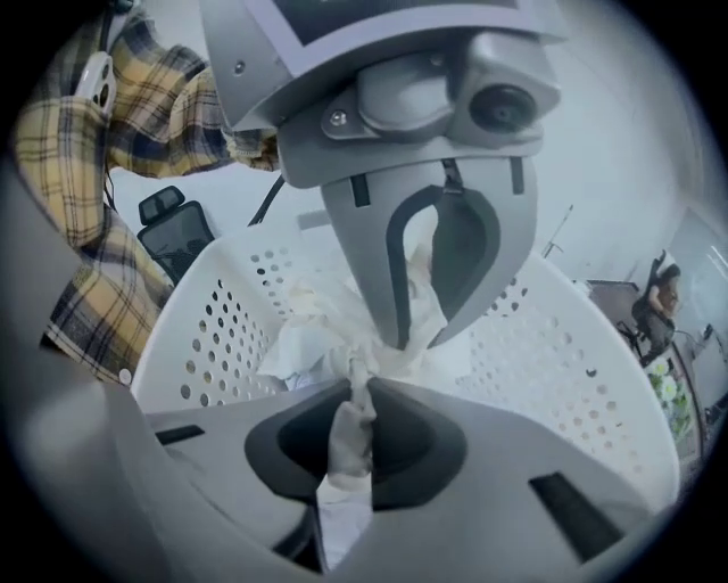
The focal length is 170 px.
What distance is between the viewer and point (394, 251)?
8.7cm

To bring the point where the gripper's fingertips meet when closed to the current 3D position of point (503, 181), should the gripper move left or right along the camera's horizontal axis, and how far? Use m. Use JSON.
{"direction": "right", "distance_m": 0.070}

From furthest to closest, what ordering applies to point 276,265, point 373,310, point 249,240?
point 276,265, point 249,240, point 373,310

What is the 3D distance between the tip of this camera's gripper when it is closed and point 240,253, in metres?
0.151

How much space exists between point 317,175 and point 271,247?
0.385 feet

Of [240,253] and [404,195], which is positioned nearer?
[404,195]

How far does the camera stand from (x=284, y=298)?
0.201 metres

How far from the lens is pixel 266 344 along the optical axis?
0.189 meters

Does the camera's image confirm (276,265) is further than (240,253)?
Yes

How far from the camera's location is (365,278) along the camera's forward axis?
0.316 ft

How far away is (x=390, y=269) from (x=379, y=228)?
2.3cm

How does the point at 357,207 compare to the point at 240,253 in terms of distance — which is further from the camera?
the point at 240,253

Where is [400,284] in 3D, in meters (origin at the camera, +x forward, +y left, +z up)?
(0.097, -0.022, 0.003)

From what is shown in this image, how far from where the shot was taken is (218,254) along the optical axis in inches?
5.11

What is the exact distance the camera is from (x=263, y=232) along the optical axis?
145mm

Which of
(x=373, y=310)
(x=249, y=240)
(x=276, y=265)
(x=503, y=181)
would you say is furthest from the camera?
(x=276, y=265)

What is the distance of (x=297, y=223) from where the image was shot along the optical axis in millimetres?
151

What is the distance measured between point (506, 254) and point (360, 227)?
0.078 metres

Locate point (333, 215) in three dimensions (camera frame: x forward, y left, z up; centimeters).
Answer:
(7.8, 1.4, 3.5)

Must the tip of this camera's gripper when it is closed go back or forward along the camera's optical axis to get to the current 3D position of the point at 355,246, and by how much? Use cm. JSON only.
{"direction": "back", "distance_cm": 2.0}

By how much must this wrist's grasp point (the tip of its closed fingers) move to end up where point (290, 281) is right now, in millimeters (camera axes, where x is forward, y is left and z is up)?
(82, 77, 61)

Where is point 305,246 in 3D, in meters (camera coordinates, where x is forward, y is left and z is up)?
(0.170, 0.060, 0.044)

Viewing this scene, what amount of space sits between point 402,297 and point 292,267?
0.131 meters

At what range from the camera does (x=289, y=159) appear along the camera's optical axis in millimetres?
61

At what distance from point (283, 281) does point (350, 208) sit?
0.142 meters

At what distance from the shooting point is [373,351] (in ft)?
0.330

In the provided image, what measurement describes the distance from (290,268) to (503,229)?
0.185 metres
